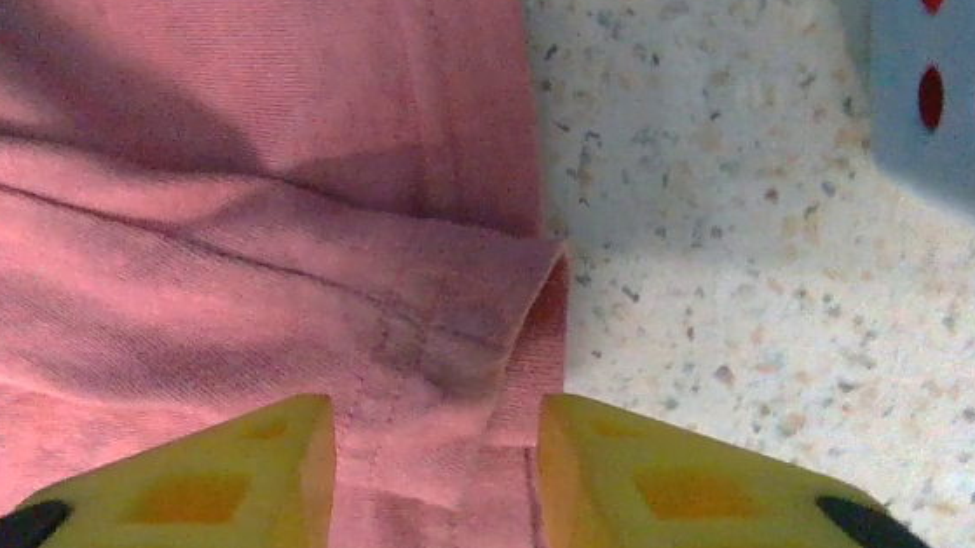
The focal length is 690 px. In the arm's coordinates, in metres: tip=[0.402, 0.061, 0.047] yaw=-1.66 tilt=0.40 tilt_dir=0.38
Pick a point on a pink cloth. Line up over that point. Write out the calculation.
Pink cloth: pixel (201, 164)
Spot straight below the gripper: (450, 395)
Offset right in the picture ≈ -0.047 m
Offset up in the picture ≈ 0.034 m
Picture right, in the arm's axes = (cos(yaw), sin(yaw)) = (cos(-1.66), sin(-1.66)) = (-0.089, -0.996)
Picture up, in the arm's axes = (-sin(yaw), cos(yaw)) = (0.996, -0.089)
Move = offset right * picture right + offset up * picture up = -0.047 * (-0.089, -0.996) + 0.034 * (0.996, -0.089) = (0.038, 0.044) m
New position = tip + move = (0.402, 0.061) + (0.038, 0.044) = (0.440, 0.105) m
Length of the move = sqrt(0.038^2 + 0.044^2) = 0.058 m
Already lined up (within 0.02 m)? 0.058 >= 0.02, so no
